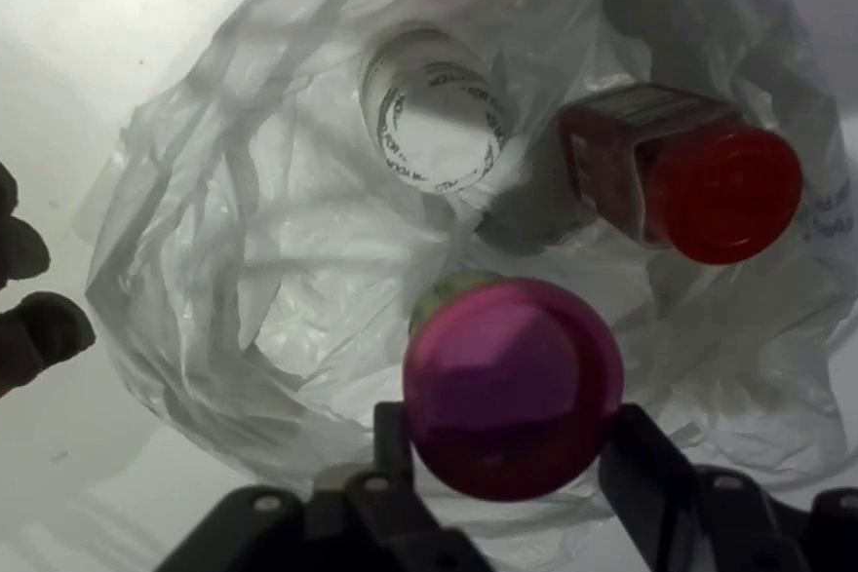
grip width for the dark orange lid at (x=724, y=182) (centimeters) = 5
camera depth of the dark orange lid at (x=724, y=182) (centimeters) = 22
